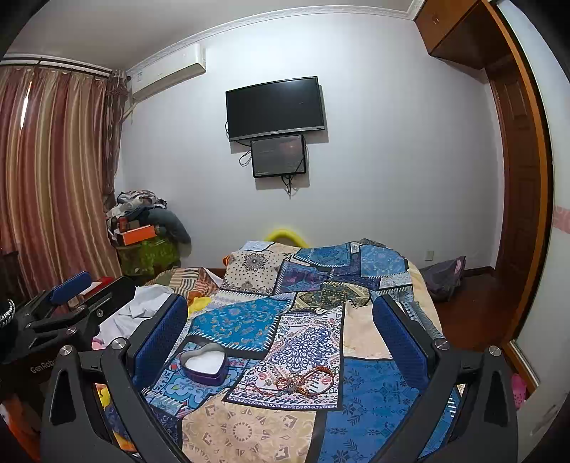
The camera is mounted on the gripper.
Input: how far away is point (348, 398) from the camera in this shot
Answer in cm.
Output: Approximately 24 centimetres.
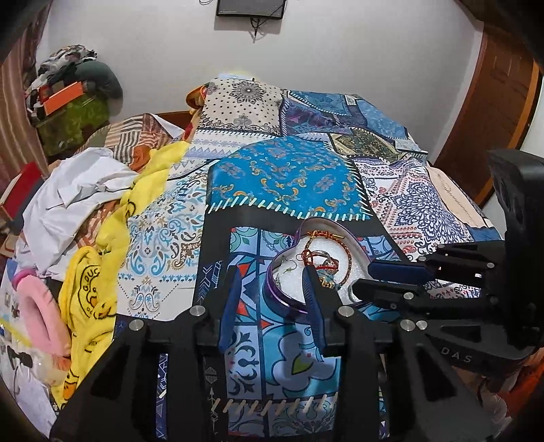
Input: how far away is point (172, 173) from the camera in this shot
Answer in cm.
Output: Approximately 35 centimetres.
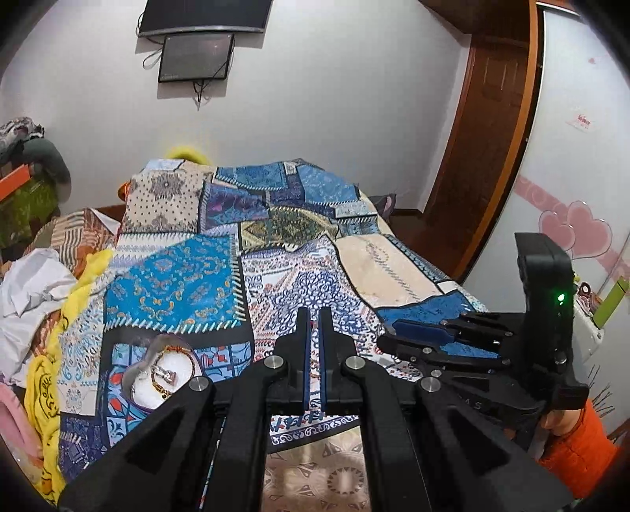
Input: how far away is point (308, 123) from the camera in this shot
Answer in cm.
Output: Approximately 142 centimetres.
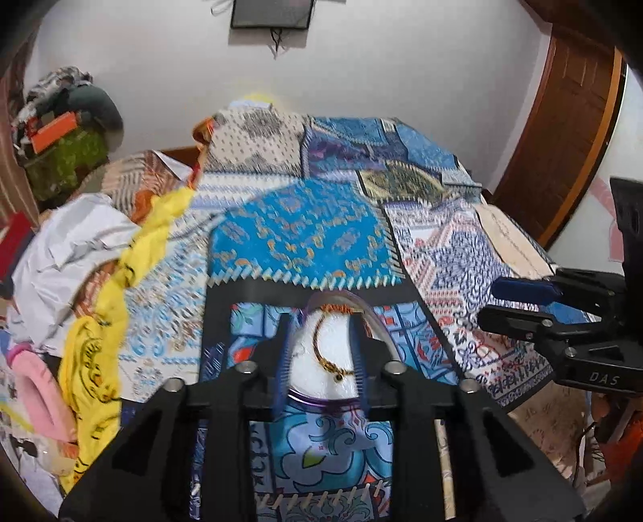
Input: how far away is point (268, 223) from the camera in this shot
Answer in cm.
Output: Approximately 28 centimetres.
